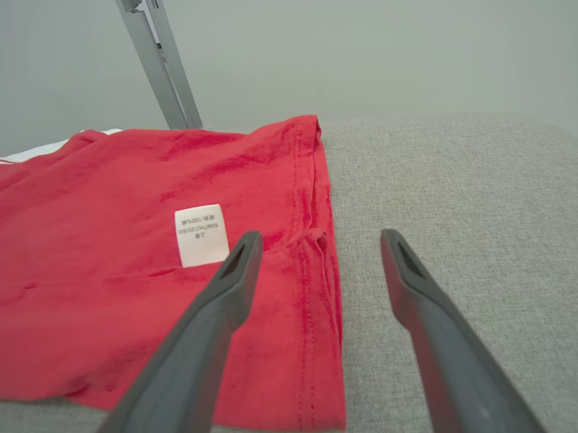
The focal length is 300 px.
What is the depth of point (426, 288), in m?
0.081
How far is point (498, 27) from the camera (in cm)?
53.4
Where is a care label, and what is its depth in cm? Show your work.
Location: (201, 233)
Endpoints: (196, 207), (206, 263)
Apparent size = √((206 − 196)² + (263 − 207)²) = 57 px
Real size ≈ 3.2 cm
Depth = focal length × real size ÷ apparent size = 300 × 3.2 ÷ 57 = 16.8 cm
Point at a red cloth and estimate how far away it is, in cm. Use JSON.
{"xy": [62, 289], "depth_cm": 16.7}
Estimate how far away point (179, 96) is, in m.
0.626
